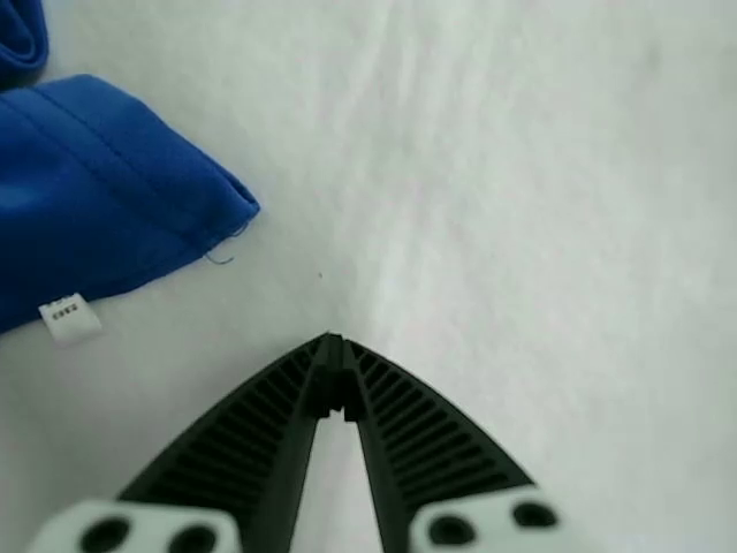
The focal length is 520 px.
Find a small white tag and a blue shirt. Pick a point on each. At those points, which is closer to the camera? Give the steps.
Small white tag: at (69, 318), depth ≈ 14.0 cm
Blue shirt: at (92, 196), depth ≈ 10.7 cm
Compare the depths: 10.7 < 14.0
Closer to the camera: blue shirt
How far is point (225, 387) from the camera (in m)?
0.14
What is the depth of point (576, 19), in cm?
12.1
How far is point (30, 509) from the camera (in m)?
0.15
